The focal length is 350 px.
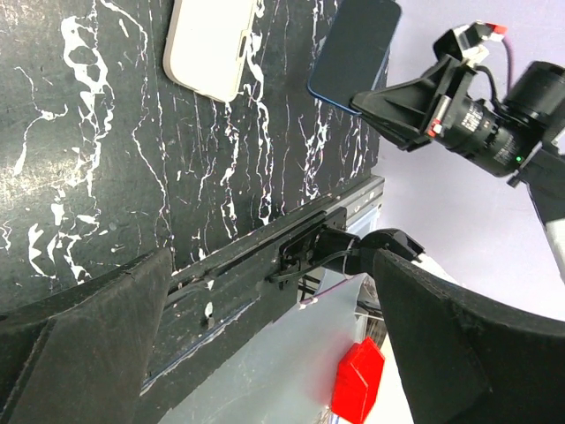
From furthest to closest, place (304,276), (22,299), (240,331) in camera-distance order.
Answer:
1. (304,276)
2. (240,331)
3. (22,299)

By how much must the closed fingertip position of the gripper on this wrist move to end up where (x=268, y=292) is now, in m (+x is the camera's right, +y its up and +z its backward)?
(-0.008, -0.087, -0.318)

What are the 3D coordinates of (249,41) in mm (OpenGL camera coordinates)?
(-25, 165, -326)

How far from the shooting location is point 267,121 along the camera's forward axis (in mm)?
377

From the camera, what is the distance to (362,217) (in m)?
0.701

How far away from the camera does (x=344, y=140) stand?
55.2 centimetres

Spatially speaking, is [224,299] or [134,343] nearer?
[134,343]

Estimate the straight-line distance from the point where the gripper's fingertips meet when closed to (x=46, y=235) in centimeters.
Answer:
15.9

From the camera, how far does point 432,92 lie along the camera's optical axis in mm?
375

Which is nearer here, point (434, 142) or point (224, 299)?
point (224, 299)

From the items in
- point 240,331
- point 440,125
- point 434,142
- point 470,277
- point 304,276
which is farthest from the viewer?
point 470,277

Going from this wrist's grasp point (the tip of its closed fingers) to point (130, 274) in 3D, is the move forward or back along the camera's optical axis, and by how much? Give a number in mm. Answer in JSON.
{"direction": "back", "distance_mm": 39}

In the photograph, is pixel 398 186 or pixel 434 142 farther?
pixel 398 186

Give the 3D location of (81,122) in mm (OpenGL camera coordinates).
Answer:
(-125, 59, -220)

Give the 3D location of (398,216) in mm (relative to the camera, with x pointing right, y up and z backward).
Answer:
(270, -4, -761)

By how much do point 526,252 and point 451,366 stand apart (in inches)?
26.82

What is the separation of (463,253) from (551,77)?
424 millimetres

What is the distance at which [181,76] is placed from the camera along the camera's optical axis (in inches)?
10.32

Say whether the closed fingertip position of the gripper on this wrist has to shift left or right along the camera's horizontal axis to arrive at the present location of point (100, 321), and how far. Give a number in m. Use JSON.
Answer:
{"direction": "left", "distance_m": 0.045}

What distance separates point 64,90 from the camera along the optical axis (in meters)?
0.207

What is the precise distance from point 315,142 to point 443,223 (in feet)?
1.256

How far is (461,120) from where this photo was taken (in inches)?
14.36

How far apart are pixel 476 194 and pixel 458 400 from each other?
657mm

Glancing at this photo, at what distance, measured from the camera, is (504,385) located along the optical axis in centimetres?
6.5

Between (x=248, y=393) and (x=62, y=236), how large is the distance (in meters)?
0.365

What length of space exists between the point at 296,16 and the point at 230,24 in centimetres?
11.4

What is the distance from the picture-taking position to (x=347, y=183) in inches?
23.84
